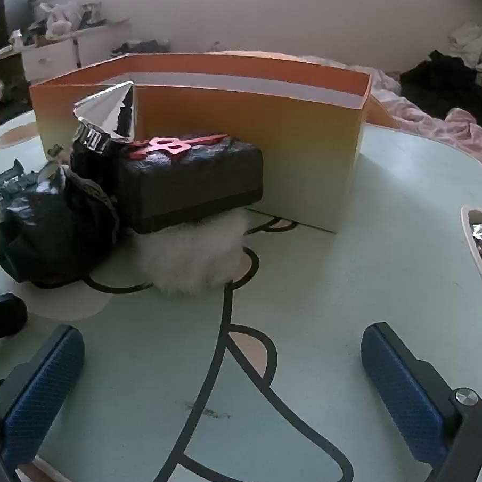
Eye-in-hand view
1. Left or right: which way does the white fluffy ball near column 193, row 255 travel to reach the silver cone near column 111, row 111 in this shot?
Left
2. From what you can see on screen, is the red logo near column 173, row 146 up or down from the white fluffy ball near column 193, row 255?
Up
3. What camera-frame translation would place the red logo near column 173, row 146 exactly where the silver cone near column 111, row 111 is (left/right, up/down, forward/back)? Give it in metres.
Left 0.025 metres, up 0.014 metres, back 0.008 metres
